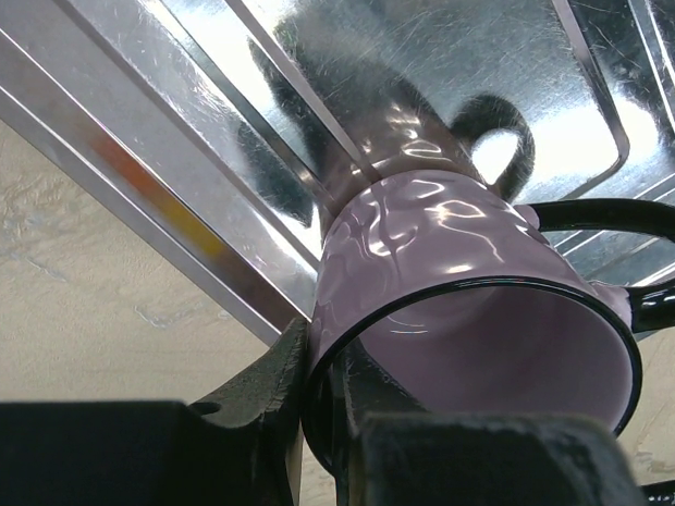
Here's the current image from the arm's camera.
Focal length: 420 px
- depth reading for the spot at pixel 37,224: 17.9 cm
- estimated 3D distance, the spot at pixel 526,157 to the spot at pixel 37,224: 20.4 cm
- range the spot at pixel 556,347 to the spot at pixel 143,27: 17.4 cm
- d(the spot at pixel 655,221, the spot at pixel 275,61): 13.0 cm
